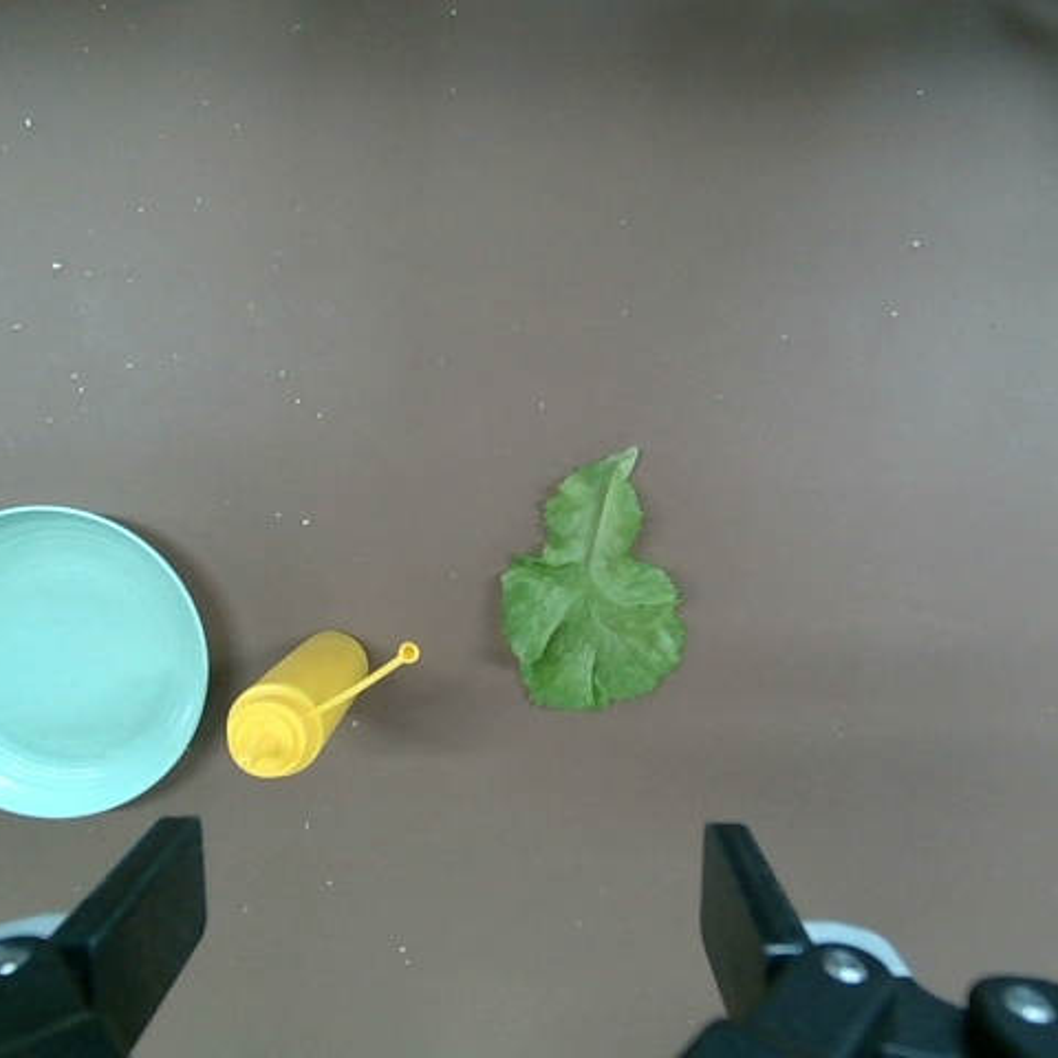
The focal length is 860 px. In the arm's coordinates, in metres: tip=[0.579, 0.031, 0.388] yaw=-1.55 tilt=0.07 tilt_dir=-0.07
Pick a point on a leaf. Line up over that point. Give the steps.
Leaf: pixel (591, 627)
Spot straight below the gripper: (492, 595)
Error right in the image ≈ 0.062 m
Error up in the image ≈ -0.018 m
Image right, in the arm's axes = (cos(yaw), sin(yaw)) = (cos(-1.55), sin(-1.55)) = (0.021, -1.000)
Image up, in the arm's axes = (-sin(yaw), cos(yaw)) = (1.000, 0.021)
Move = error right * image right + error up * image up = 0.062 * (0.021, -1.000) + (-0.018) * (1.000, 0.021) = (-0.017, -0.062) m
Target = tip + move = (0.579, 0.031) + (-0.017, -0.062) = (0.562, -0.031) m
Distance to move = sqrt((-0.017)^2 + (-0.062)^2) = 0.064 m
Lined up to begin with (within 0.02 m)? 0.064 >= 0.02, so no
